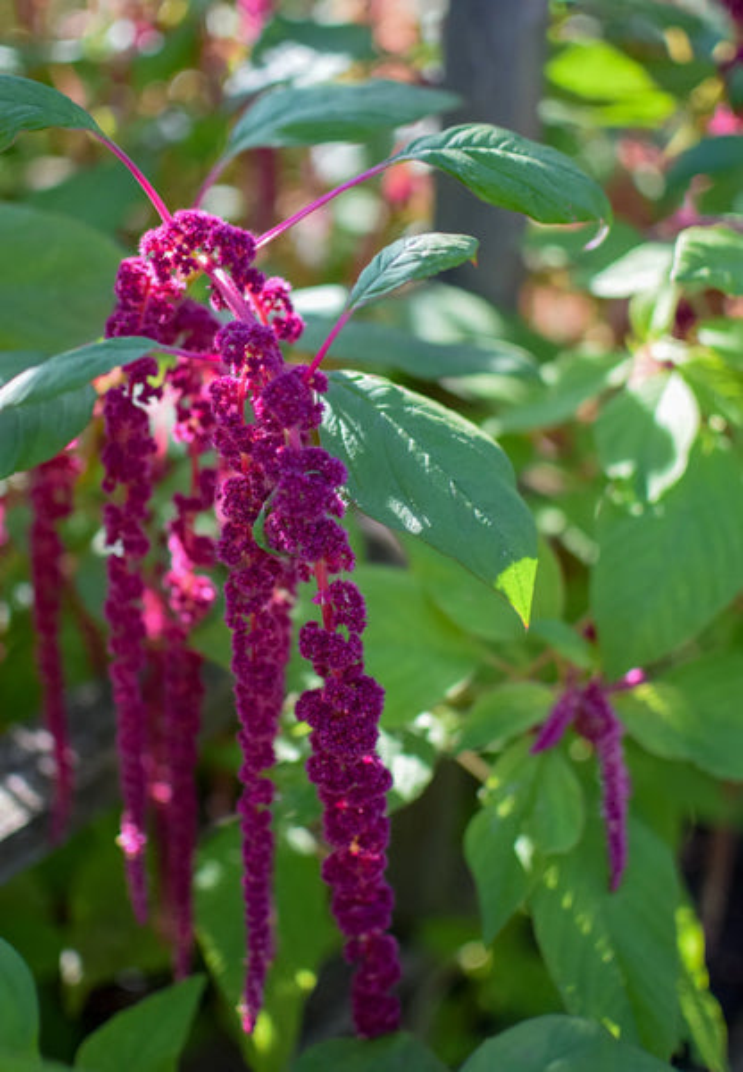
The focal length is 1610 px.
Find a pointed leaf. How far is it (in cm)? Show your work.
Pixel: (433, 479)
Opposite edges: (331, 383), (533, 574)
Size in the image = sqrt((533 - 331)^2 + (574 - 383)^2) = 278 px
Actual size ≈ 9.2 cm
Distance = focal length * actual size / size in the image = 1610 * 9.2 / 278 = 53.3 cm
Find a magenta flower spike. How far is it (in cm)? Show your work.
Pixel: (49, 611)
Opposite edges: (49, 461), (56, 840)
Size in the image = sqrt((56 - 49)^2 + (840 - 461)^2) = 379 px
Actual size ≈ 15.8 cm
Distance = focal length * actual size / size in the image = 1610 * 15.8 / 379 = 67.1 cm
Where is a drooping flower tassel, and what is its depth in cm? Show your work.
Pixel: (129, 601)
Opposite edges: (129, 370), (140, 917)
Size in the image = sqrt((140 - 129)^2 + (917 - 370)^2) = 547 px
Actual size ≈ 20.2 cm
Distance = focal length * actual size / size in the image = 1610 * 20.2 / 547 = 59.5 cm
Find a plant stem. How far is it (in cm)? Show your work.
Pixel: (320, 202)
Opposite edges: (256, 243), (395, 161)
Size in the image = sqrt((395 - 256)^2 + (243 - 161)^2) = 161 px
Actual size ≈ 5.9 cm
Distance = focal length * actual size / size in the image = 1610 * 5.9 / 161 = 59.0 cm
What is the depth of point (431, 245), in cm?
54.7
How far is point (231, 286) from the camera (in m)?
0.551
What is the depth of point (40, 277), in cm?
70.4
